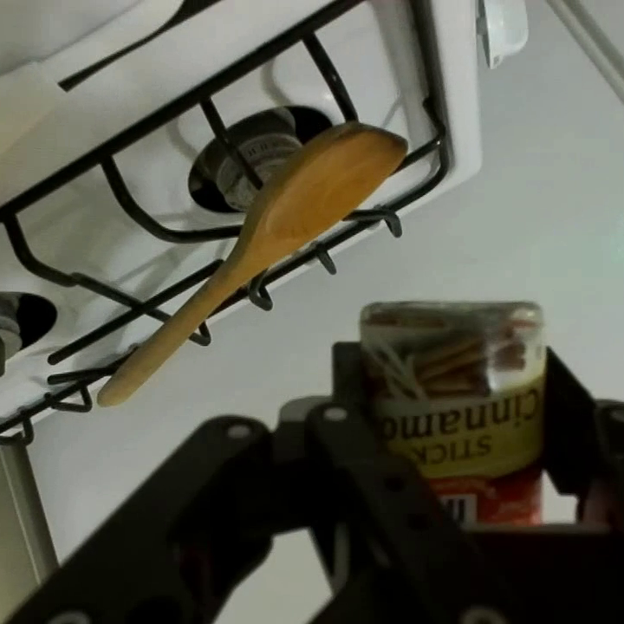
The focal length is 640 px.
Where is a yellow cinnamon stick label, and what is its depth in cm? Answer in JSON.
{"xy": [466, 436], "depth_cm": 13.8}
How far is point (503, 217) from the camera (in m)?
0.542
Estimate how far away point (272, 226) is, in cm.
34.3
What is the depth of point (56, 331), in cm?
47.8
